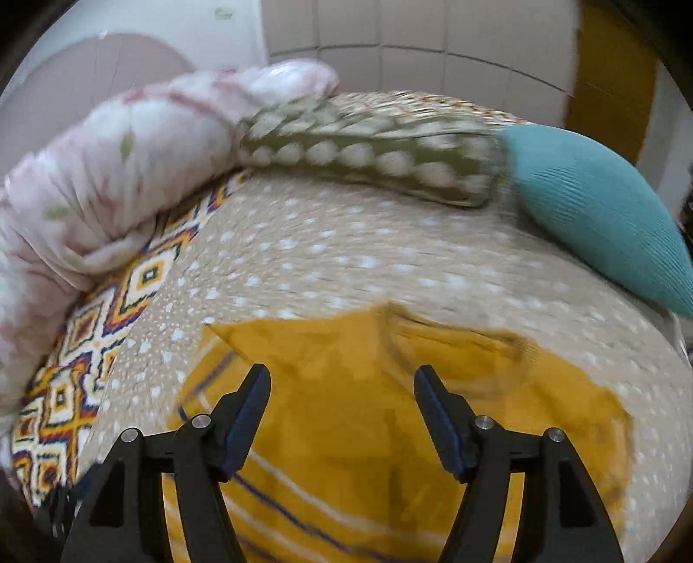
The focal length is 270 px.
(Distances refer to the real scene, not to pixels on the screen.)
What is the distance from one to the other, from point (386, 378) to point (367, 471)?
2.83 inches

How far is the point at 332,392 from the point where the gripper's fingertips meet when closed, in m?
0.067

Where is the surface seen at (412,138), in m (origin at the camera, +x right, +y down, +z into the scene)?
(0.086, -0.197, 0.279)

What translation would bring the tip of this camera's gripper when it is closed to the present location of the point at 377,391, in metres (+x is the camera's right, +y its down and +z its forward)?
(0.024, 0.032, 0.057)

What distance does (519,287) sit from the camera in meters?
0.248

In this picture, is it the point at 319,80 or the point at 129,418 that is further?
the point at 319,80

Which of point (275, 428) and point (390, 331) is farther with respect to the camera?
point (390, 331)

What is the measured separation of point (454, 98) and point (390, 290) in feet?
3.394

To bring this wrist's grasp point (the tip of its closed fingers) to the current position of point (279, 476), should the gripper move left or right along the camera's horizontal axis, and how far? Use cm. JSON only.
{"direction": "left", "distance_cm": 4.2}

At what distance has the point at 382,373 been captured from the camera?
19.5cm

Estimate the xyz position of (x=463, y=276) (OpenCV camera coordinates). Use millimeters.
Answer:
(130, -23, 264)

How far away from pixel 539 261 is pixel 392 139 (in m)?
0.238

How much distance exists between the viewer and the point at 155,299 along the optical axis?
0.878ft

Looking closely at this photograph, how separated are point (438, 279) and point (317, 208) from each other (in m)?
0.185

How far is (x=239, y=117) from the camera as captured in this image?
0.360 metres

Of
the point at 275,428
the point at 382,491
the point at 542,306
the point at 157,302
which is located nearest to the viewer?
the point at 382,491

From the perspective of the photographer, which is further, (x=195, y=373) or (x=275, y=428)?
(x=195, y=373)

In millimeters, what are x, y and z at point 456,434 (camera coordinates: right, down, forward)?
(36, 43, 70)

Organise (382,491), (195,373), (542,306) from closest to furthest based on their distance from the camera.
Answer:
1. (382,491)
2. (195,373)
3. (542,306)

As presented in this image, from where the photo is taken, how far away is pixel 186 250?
31.6 centimetres

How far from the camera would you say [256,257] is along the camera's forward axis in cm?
29.6

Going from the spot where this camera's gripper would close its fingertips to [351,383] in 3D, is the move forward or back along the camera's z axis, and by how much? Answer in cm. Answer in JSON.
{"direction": "forward", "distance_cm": 6.2}

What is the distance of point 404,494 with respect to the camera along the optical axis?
0.134 metres

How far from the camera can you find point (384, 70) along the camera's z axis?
4.194ft

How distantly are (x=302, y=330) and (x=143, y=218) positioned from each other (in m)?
0.339

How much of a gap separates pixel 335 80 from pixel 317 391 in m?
1.112

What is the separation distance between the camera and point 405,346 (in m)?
0.206
